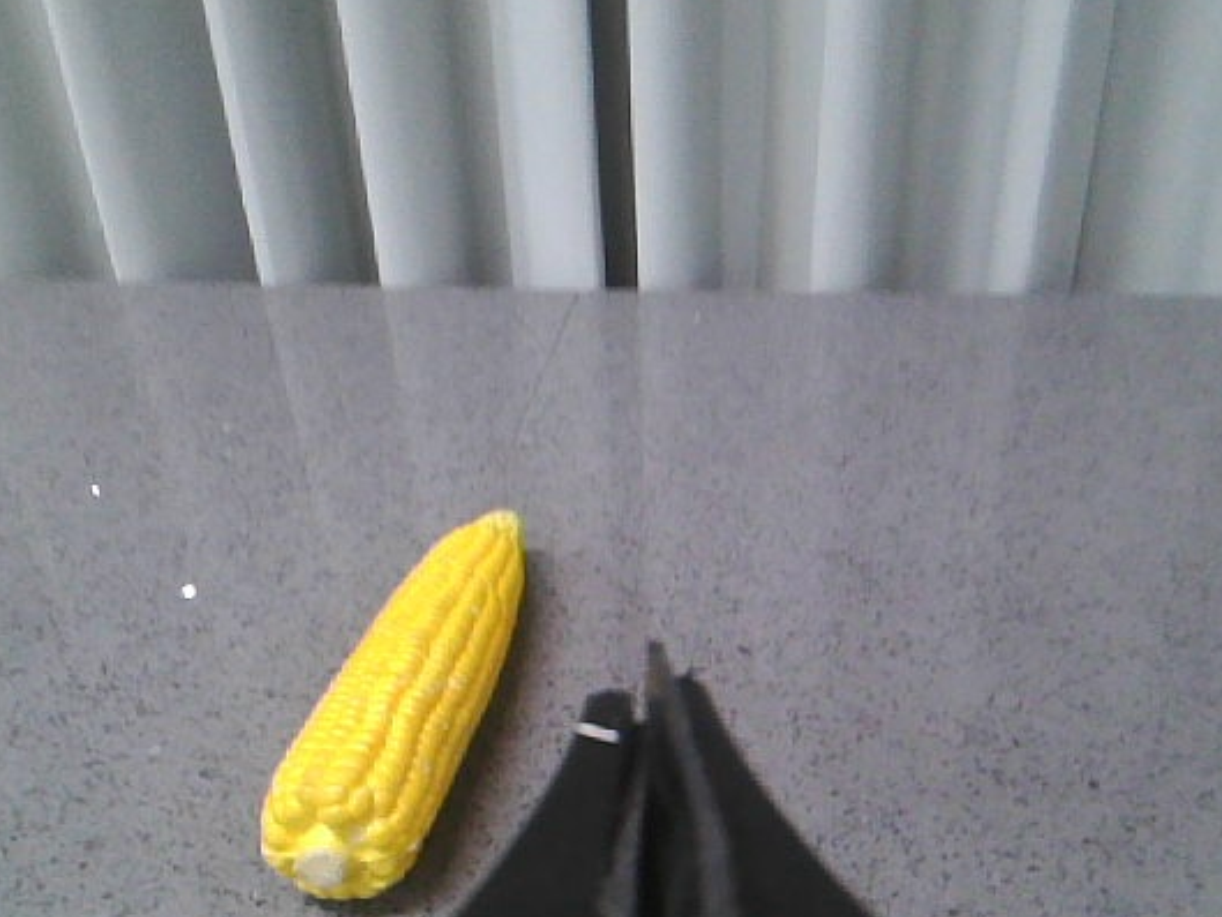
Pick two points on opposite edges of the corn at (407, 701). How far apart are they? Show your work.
Real span ≈ 4.6 cm
Edges: (341, 670), (473, 732)
Span in the image = √((473 − 341)² + (732 − 670)²) = 146 px
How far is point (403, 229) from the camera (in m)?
0.761
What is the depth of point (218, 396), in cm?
63.5
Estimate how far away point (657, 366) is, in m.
0.647
